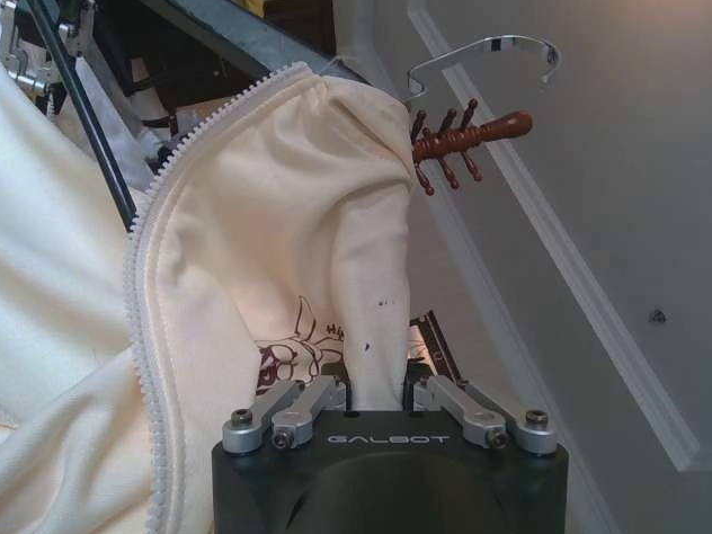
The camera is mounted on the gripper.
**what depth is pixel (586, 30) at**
That's 2.27 m.

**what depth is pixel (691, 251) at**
That's 2.04 m.

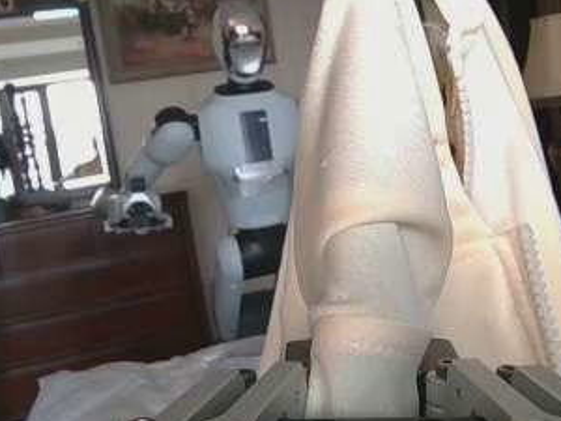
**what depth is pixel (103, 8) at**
That's 3.40 m.

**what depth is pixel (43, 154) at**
That's 3.37 m.

